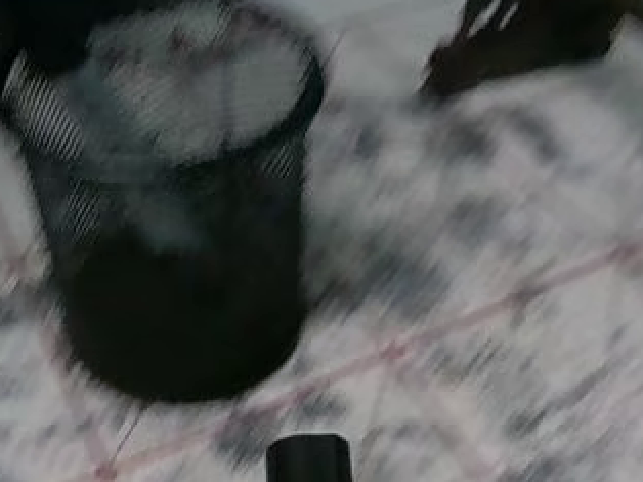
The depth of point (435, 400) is 23.4 centimetres.
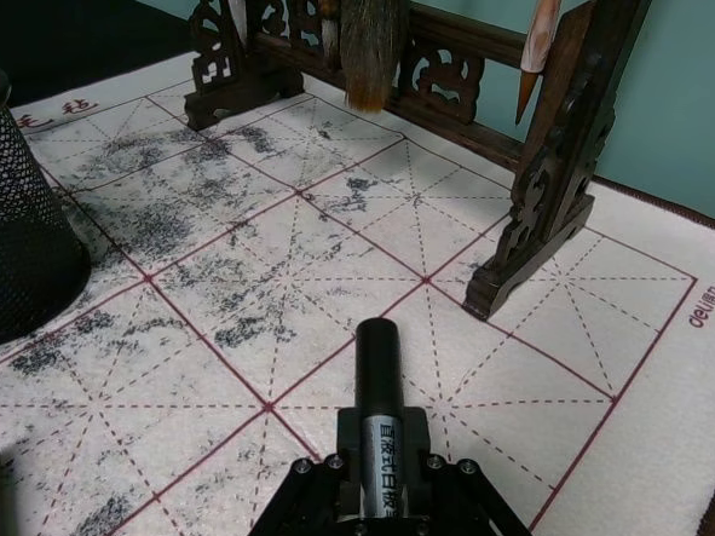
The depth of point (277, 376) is 20.5 centimetres.
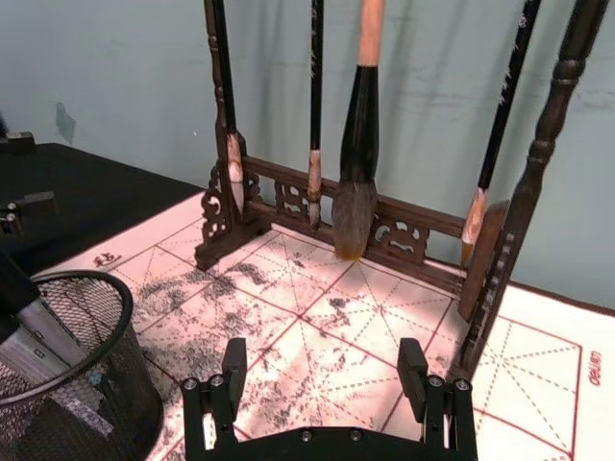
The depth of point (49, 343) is 20.5 centimetres.
